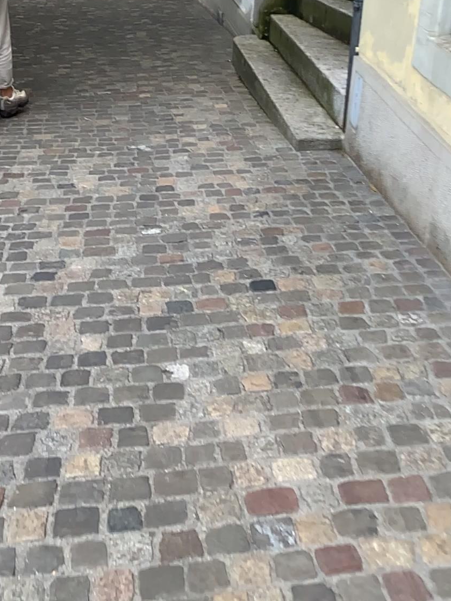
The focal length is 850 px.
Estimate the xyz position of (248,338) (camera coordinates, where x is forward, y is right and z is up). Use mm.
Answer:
(2728, 72, -117)

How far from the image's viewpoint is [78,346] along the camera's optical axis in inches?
107

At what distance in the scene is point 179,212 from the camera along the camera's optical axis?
12.1 ft

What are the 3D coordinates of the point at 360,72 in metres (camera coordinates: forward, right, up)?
(3.86, 0.63, 1.05)

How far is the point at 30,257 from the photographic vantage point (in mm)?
3301

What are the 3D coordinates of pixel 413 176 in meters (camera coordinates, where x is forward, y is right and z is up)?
(3.44, 0.77, 0.50)

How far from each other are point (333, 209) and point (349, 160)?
0.69 m

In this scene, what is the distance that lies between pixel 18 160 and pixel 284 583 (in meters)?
3.16

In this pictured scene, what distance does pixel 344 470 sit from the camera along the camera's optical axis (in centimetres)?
213

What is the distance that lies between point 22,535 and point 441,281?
1.76 meters

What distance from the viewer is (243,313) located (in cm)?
287

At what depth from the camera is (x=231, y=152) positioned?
4.53 meters

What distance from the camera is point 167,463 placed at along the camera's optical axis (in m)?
2.19

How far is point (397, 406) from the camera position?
2.37 m

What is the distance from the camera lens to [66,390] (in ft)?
8.16
